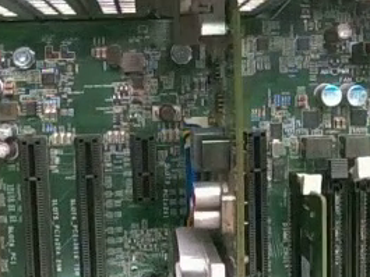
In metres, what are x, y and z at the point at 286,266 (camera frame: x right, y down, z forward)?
(0.040, 0.050, 0.217)

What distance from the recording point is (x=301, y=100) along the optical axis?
0.212 m

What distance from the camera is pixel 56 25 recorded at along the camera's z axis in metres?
0.203

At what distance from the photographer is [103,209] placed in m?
0.210

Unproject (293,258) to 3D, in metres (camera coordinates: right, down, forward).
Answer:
(0.042, 0.047, 0.215)

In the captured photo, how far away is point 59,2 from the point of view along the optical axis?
16.4 centimetres

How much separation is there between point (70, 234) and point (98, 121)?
0.044 meters

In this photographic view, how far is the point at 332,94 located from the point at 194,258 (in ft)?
0.334

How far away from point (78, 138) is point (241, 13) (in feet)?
0.249

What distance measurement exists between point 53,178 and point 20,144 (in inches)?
0.72

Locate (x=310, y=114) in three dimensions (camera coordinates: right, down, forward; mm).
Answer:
(48, -9, 213)

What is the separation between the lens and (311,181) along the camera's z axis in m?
0.194

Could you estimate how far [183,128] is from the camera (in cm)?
21.0

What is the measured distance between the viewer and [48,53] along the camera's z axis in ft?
0.670

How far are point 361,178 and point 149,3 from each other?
0.322 ft

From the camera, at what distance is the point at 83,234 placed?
21.0 cm

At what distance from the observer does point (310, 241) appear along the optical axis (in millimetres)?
201

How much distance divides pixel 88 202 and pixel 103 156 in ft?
0.060
